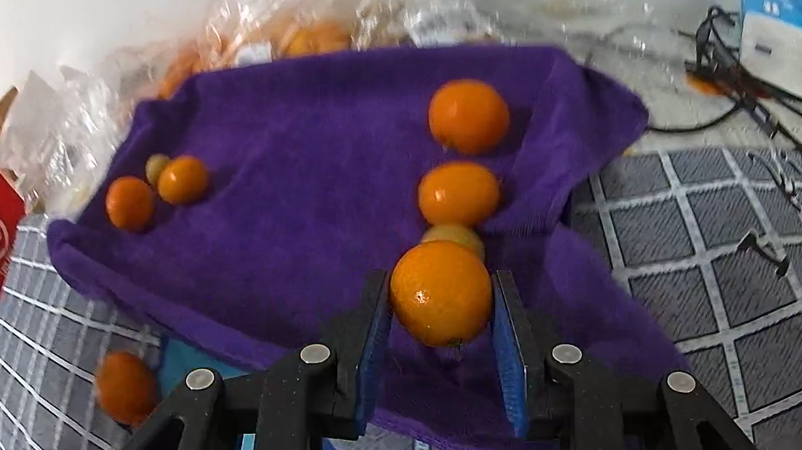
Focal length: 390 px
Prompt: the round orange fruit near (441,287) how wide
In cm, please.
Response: ~2.9 centimetres

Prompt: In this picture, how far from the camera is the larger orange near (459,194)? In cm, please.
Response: ~16.4 centimetres

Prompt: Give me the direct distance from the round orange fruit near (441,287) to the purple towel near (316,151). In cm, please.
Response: ~16.5 centimetres

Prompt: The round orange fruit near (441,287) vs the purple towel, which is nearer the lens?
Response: the round orange fruit

